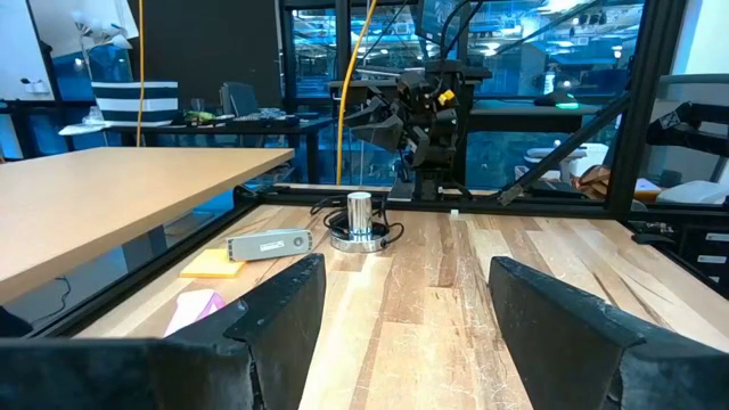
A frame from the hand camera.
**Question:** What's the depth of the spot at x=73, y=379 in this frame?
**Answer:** 37 millimeters

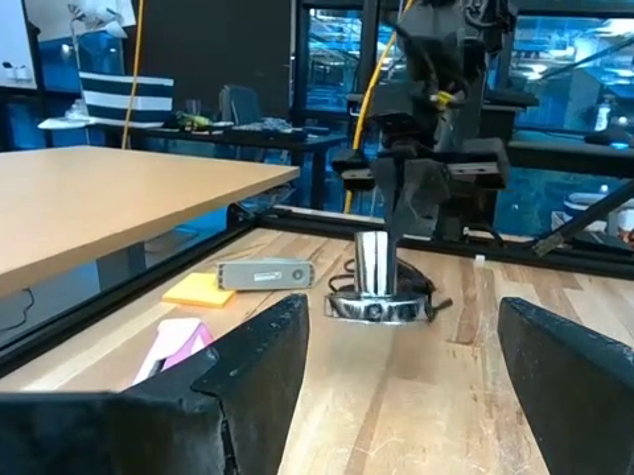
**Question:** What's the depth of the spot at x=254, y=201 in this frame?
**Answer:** 926 millimeters

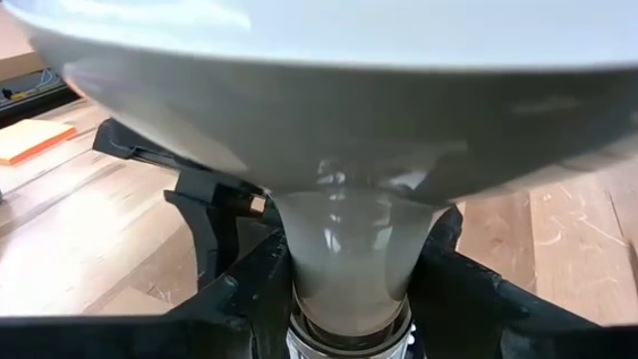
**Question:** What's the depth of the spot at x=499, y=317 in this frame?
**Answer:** 59 millimeters

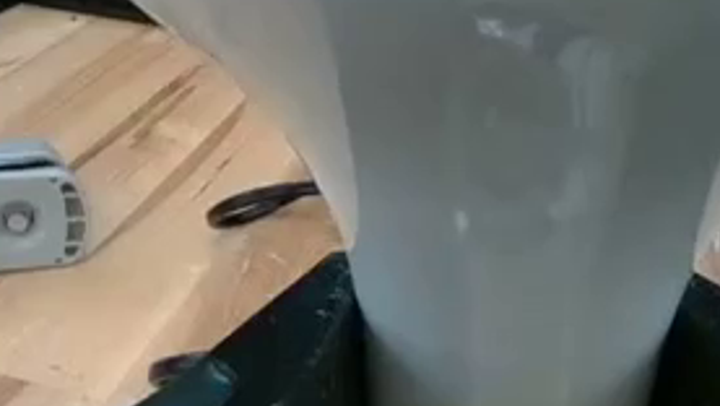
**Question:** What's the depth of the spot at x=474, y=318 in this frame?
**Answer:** 78 millimeters

